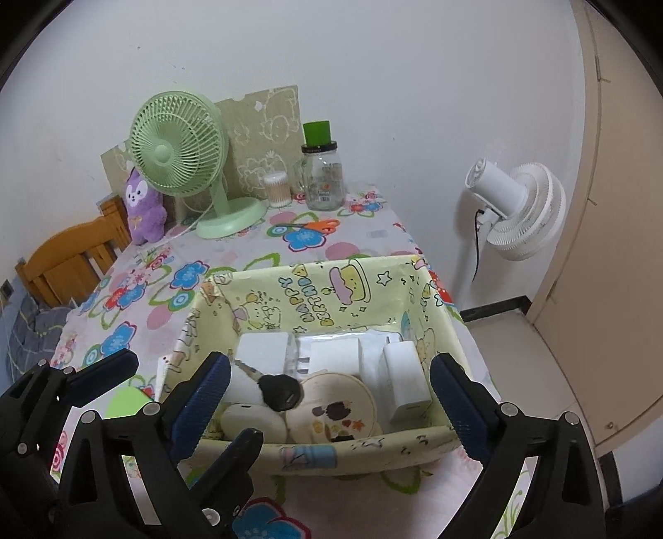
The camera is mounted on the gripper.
Depth reading at the spot at <516, 292>, in cm? Roughly is fine. Just the number.
Answer: 105
camera to the spot at <398, 396> distance pls
(Unit: cm) Roughly is fine. Just the number.
Answer: 17
Which one's nearer, the spot at <207, 117> or the spot at <337, 104>?
Answer: spot at <207, 117>
What's the distance from my viewpoint to the spot at <242, 194>, in cm? Roughly is fine. Just the number.
Answer: 62
Estimate depth: the spot at <536, 279>. (Unit: cm) Roughly is fine. Just the number.
Answer: 97
